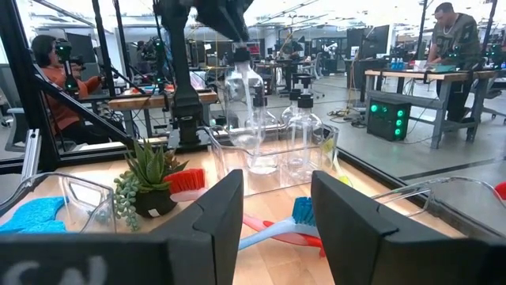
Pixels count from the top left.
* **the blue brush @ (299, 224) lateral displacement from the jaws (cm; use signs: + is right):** 5.1
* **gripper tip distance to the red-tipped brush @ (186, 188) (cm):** 31.0
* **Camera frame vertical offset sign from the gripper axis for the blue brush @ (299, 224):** down
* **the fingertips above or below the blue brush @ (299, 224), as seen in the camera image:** above
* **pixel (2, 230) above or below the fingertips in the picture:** below
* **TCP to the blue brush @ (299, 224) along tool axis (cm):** 18.1
